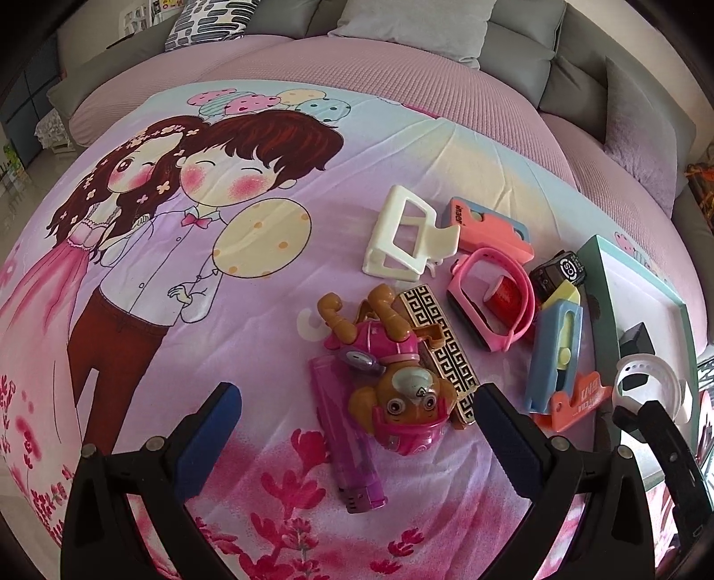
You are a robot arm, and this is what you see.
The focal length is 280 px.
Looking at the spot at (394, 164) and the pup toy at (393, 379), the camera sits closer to the pup toy at (393, 379).
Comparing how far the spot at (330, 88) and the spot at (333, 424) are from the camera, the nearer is the spot at (333, 424).
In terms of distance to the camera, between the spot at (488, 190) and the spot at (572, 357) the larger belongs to the spot at (488, 190).
